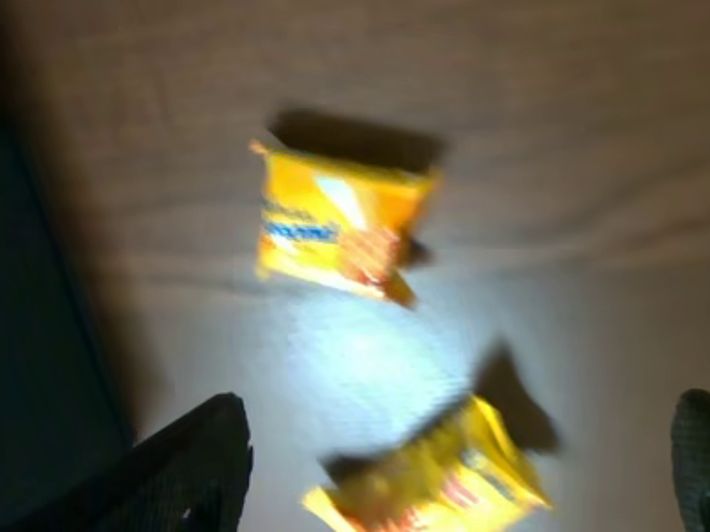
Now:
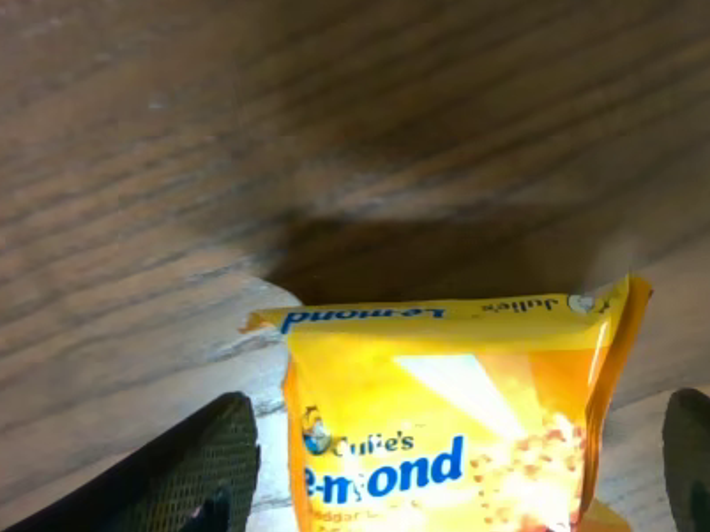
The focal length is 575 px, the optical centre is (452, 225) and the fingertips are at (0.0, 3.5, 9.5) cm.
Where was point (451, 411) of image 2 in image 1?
[336, 210]
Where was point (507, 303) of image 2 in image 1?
[377, 168]
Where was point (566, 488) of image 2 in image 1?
[382, 262]
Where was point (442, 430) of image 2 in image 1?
[329, 218]
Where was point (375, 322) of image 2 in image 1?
[312, 161]
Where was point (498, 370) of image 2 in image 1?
[362, 197]
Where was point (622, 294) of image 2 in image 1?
[432, 178]
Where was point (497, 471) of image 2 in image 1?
[352, 244]
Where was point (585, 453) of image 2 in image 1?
[396, 248]
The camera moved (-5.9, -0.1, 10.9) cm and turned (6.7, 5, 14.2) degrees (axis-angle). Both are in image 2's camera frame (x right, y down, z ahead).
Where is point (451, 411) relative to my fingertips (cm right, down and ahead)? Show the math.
In image 1: (336, 210)
Lens distortion: small
With the camera's turn undone = (336, 210) rotated by (-6.7, -5, -14.2) degrees = (290, 313)
Parallax in x = 290 - 451 = -161 px
Pixels from centre = 290 - 452 = -162 px
Depth = (focal length × move right - pixels from centre × move ahead) / parallax = (575 × (-5.9) - (-162) × 10.9) / (-161) = (-3392.5 - (-1765.8)) / (-161) = -1626.7 / (-161) = 10.1 cm
Right of the camera = (x - centre x) × depth / focal length = (451 - 452) × 10.1 / 575 = 0.0 cm
Down from the camera = (y - centre y) × depth / focal length = (411 - 225) × 10.1 / 575 = 3.3 cm
Offset = (right, down, depth) - fingertips = (0.0, 3.3, 10.1) - (0.0, 3.5, 9.5) = (0.0, -0.2, 0.6) cm
Between the fingers? maybe
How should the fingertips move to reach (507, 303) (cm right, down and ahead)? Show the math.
In image 1: (377, 168)
Lens distortion: small
With the camera's turn undone = (377, 168) rotated by (-6.7, -5, -14.2) degrees = (322, 261)
Parallax in x = 322 - 507 = -185 px
Pixels from centre = 322 - 452 = -130 px
Depth = (focal length × move right - pixels from centre × move ahead) / parallax = (575 × (-5.9) - (-130) × 10.9) / (-185) = (-3392.5 - (-1417)) / (-185) = -1975.5 / (-185) = 10.7 cm
Right of the camera = (x - centre x) × depth / focal length = (507 - 452) × 10.7 / 575 = 1.0 cm
Down from the camera = (y - centre y) × depth / focal length = (303 - 225) × 10.7 / 575 = 1.5 cm
Offset = (right, down, depth) - fingertips = (1.0, 1.5, 10.7) - (0.0, 3.5, 9.5) = (1.0, -2.0, 1.2) cm
Between the fingers? no
